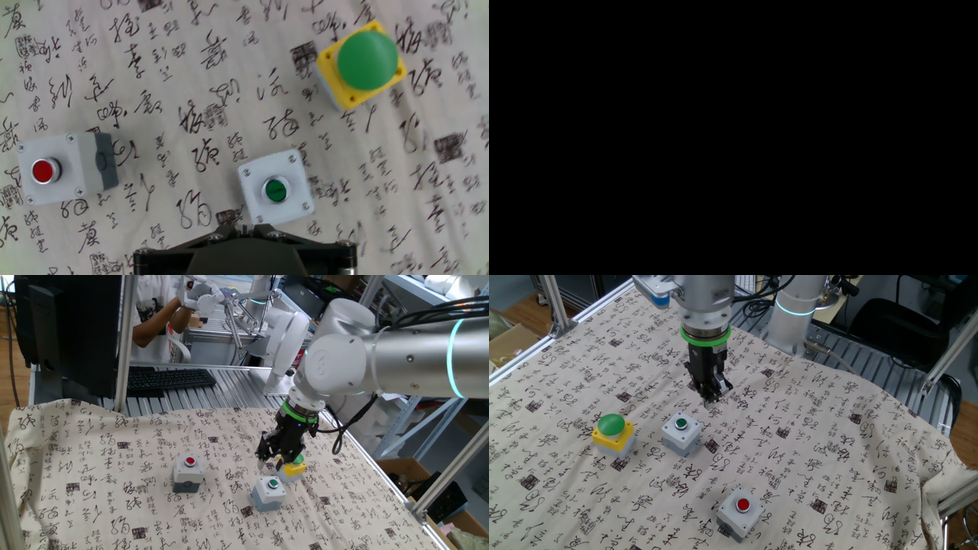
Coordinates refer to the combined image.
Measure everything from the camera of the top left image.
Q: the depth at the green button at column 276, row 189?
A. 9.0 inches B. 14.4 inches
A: B.
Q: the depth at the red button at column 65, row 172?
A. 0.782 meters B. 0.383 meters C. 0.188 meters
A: B.
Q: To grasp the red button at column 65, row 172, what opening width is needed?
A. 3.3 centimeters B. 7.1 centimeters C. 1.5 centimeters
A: B.
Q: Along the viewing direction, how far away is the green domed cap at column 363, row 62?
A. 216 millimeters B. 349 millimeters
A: B.
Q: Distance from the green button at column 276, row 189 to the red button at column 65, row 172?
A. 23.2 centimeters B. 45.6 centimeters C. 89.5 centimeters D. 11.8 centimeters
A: A.
